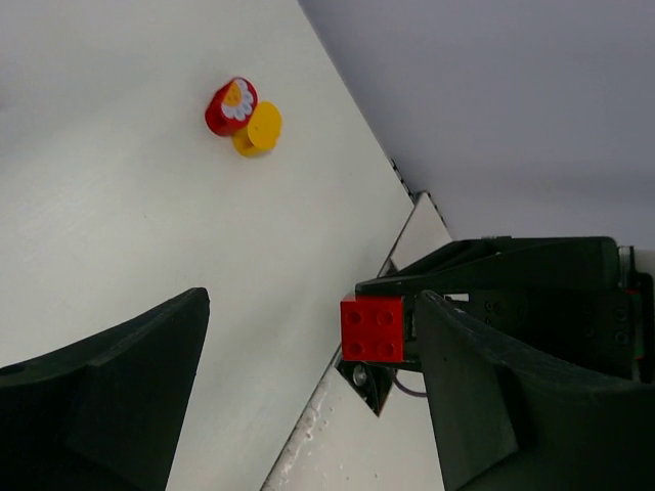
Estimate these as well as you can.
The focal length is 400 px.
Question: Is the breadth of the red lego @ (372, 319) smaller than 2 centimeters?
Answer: No

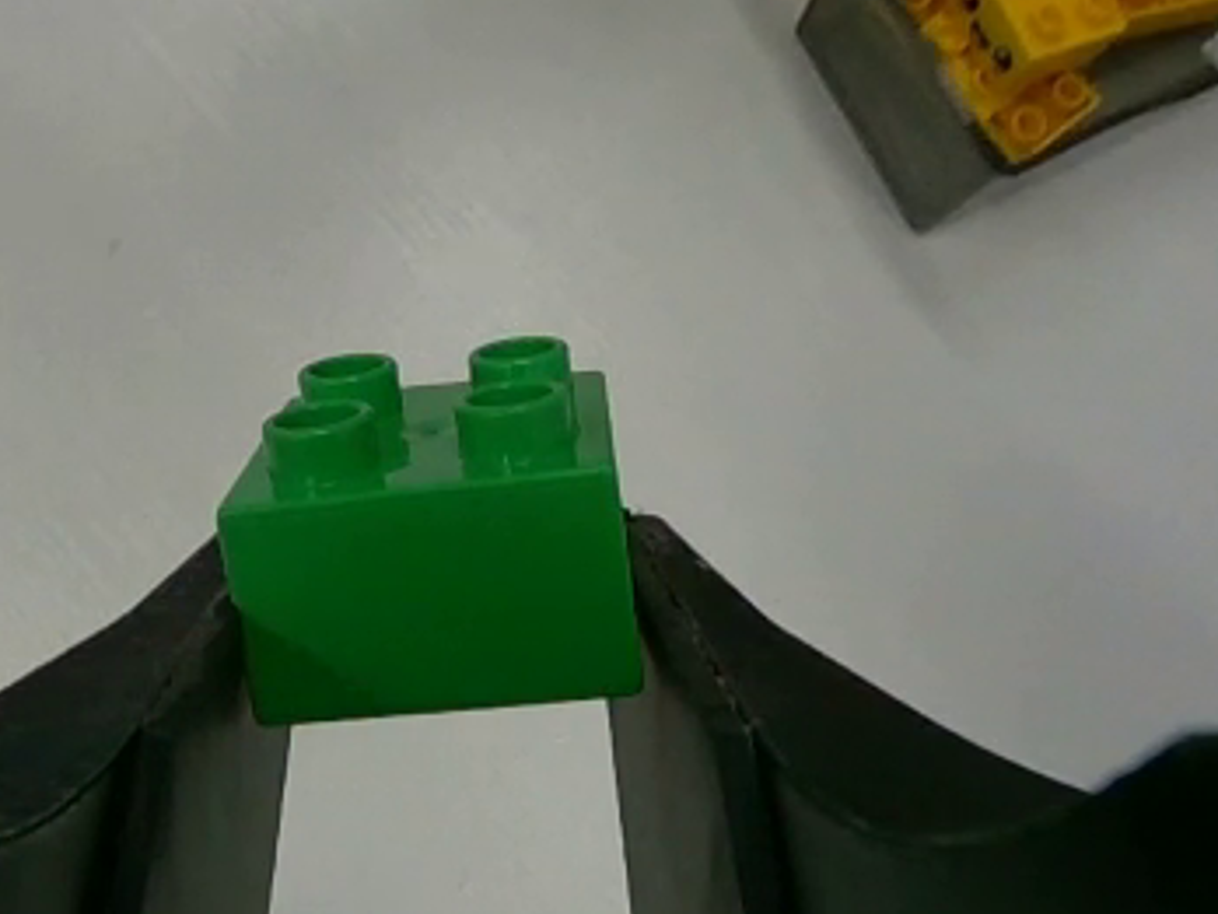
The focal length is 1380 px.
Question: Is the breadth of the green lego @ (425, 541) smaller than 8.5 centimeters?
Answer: Yes

